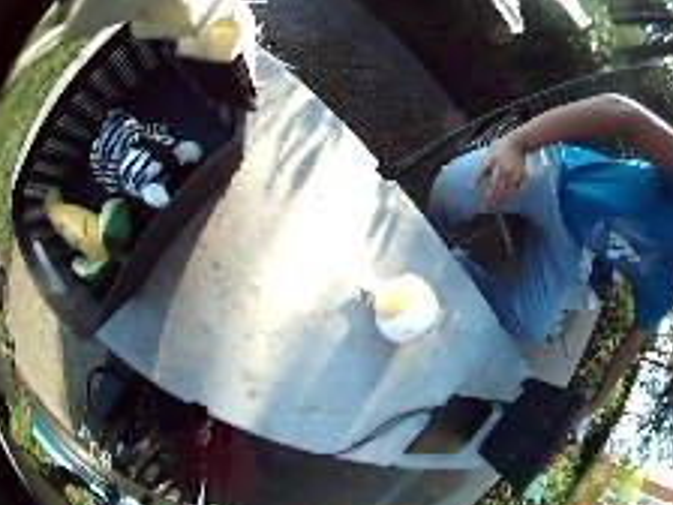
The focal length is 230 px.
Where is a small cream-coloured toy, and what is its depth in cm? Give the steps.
Position in the image: (404, 305)
Edges: (395, 276), (415, 336)
Size in the image = √((415 - 395)² + (336 - 276)²) = 63 px
Actual size ≈ 10.9 cm
Distance = focal length · actual size / size in the image = 230 · 10.9 / 63 = 39.8 cm
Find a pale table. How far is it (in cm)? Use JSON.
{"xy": [277, 269], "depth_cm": 35.4}
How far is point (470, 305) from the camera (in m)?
0.577
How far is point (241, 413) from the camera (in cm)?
35.0
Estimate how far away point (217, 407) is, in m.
0.328
